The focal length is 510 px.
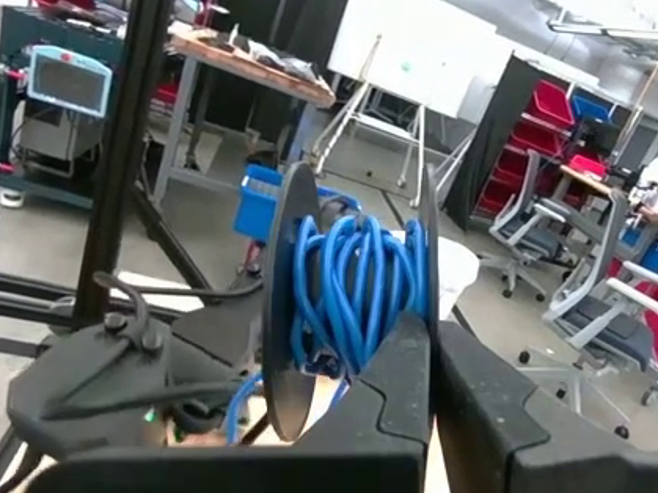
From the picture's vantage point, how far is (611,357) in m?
2.214

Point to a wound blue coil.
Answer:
(355,288)

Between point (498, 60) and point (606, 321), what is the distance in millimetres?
3431

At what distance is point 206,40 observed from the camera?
2408mm

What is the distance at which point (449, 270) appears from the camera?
198.5cm

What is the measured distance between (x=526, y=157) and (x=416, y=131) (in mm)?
1178

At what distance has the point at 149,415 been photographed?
0.273m

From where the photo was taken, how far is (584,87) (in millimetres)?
4720

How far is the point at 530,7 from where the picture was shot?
498.2 cm

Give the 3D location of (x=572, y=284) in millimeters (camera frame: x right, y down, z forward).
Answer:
(1206, 190, 2398)

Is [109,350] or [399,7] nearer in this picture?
[109,350]

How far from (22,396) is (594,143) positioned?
5007 mm

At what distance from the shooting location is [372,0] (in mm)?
4489

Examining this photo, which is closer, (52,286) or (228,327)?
(228,327)

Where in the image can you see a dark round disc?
(277,328)

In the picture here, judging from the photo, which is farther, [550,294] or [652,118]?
[652,118]

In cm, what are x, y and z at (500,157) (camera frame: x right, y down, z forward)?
(158.3, -81.8, 455.4)

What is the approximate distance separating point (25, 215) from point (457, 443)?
2.788 meters

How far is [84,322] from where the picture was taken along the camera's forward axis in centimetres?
74.9
